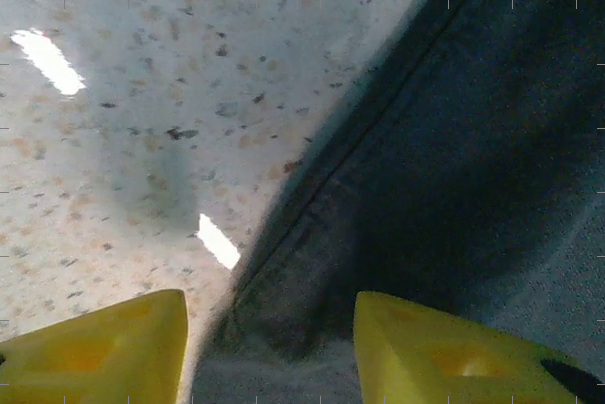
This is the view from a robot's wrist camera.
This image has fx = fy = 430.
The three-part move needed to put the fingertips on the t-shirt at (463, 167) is 1.7 inches right, 1.0 inches up and 0.8 inches forward.
